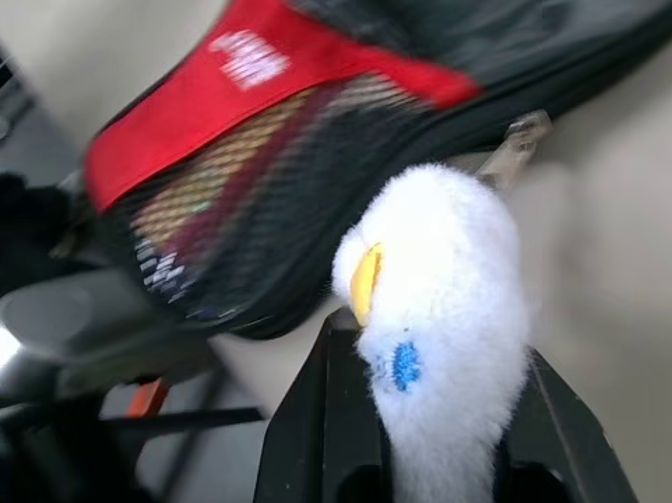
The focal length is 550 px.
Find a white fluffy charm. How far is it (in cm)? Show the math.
Position in the image: (440, 308)
Edges: (372, 393), (527, 371)
Size in the image = √((527 - 372)² + (393 - 371)²) = 157 px
Actual size ≈ 2.0 cm
Distance from the camera = focal length · actual size / size in the image = 550 · 2.0 / 157 = 7.0 cm
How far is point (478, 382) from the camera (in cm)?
6.4
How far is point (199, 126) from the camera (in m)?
0.209
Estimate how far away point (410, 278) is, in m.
0.069
